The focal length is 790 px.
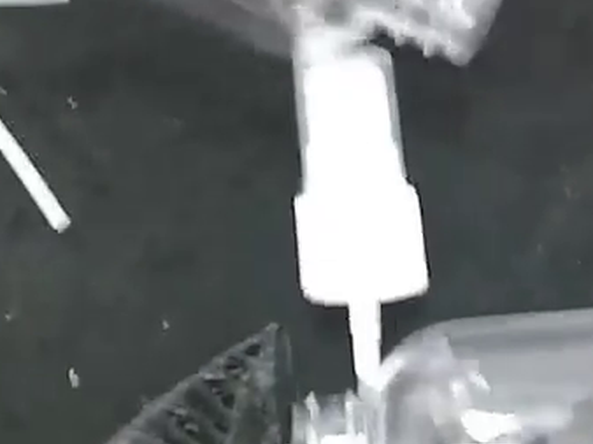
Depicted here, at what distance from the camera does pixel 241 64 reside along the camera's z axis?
0.15 m

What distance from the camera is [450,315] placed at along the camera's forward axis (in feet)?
0.51

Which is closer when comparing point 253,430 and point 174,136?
point 253,430

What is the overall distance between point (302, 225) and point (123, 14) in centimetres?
5.2

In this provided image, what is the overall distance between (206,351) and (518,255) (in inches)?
2.58

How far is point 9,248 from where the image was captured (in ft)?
0.53

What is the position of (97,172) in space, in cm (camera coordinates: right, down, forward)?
(-3.8, -0.9, 15.8)

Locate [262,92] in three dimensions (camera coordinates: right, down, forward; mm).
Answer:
(-6, -25, 153)

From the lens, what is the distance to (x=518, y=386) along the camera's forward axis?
0.15 metres

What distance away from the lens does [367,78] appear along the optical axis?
14.3 centimetres

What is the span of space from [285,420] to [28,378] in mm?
63

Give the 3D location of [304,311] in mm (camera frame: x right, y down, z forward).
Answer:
(2, 18, 158)

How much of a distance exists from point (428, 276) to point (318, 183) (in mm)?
30

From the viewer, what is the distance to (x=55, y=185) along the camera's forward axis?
0.16m

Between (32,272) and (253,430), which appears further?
(32,272)

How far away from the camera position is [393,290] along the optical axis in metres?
0.14

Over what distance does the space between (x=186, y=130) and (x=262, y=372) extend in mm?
55

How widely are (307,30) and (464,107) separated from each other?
3.3 cm

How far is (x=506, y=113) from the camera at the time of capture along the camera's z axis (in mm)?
150

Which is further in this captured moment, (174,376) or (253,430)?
(174,376)

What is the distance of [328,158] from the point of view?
5.68 inches
